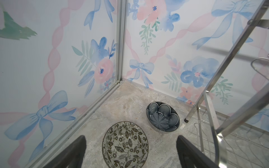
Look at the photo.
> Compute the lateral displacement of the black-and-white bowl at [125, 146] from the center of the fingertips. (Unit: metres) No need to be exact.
Just about 0.02 m left.
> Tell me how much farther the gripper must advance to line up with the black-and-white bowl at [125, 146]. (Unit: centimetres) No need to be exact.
12 cm in the pointing direction.
